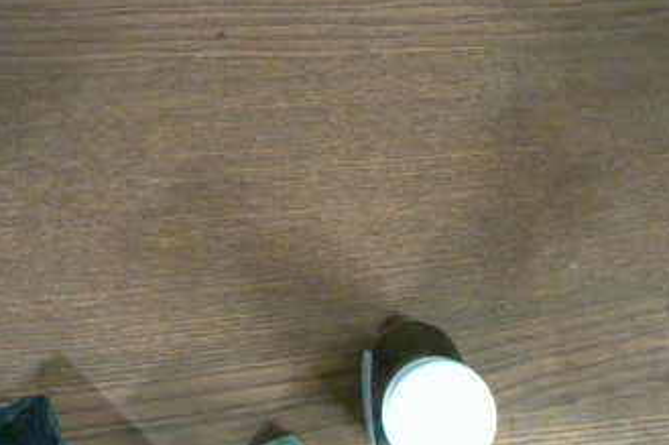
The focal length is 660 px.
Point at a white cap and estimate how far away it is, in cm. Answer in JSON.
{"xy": [438, 405], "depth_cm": 17.6}
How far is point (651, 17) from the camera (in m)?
0.334
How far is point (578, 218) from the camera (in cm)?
30.7
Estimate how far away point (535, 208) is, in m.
0.307
